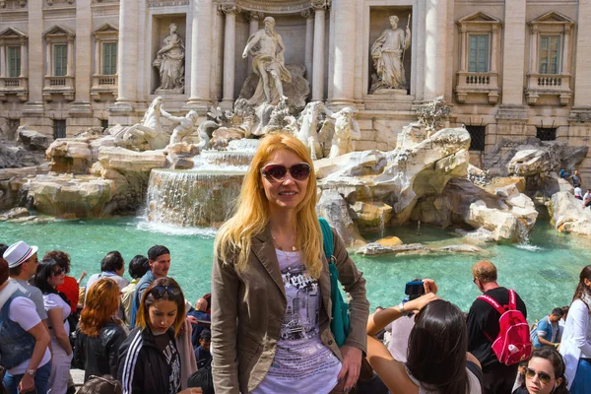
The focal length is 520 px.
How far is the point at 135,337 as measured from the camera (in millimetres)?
2383

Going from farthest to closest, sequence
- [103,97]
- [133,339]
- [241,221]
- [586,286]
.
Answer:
[103,97]
[586,286]
[133,339]
[241,221]

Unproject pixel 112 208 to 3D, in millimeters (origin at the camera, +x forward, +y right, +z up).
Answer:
(13320, -4708, -292)

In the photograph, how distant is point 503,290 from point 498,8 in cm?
1584

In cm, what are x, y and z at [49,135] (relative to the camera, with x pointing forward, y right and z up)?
(2067, -983, 246)

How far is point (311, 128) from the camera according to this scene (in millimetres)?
13586

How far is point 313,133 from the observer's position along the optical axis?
44.7 feet

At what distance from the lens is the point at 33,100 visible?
2089 centimetres

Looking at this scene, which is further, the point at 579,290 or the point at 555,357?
the point at 579,290

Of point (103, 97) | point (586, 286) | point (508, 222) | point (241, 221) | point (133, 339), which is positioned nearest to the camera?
point (241, 221)

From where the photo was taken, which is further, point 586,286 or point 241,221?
point 586,286

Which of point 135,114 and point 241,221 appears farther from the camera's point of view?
point 135,114

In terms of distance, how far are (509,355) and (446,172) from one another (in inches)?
363

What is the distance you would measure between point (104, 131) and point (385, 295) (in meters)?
13.3

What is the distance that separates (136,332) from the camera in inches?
95.0

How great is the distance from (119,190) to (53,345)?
1073cm

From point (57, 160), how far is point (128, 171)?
111 inches

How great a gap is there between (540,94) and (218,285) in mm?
16814

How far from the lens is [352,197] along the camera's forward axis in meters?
10.7

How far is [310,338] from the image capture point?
1.96 m

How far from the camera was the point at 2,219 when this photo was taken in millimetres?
12234

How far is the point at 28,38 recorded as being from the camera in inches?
819

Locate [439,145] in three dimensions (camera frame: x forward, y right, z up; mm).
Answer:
(11461, 3199, 1146)
